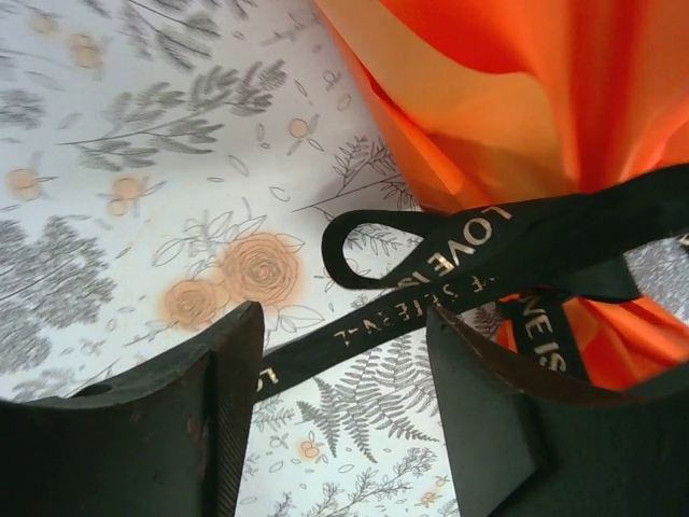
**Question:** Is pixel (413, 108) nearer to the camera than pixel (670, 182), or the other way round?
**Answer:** pixel (670, 182)

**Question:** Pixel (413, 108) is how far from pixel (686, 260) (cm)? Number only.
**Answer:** 21.7

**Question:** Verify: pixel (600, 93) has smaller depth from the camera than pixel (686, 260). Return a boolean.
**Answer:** true

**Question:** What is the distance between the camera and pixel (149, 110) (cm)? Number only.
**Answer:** 19.8

